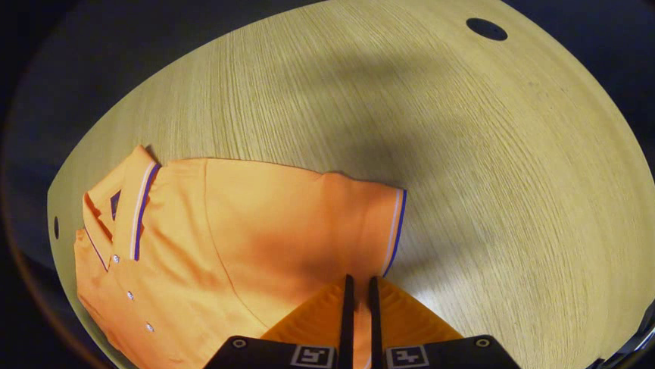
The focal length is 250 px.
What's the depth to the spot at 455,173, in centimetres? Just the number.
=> 16.0
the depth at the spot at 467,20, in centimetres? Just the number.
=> 20.4
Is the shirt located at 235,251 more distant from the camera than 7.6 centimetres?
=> Yes
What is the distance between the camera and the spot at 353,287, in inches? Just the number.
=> 5.0
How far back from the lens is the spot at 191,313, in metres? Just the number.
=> 0.154
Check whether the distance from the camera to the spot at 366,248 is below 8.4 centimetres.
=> No
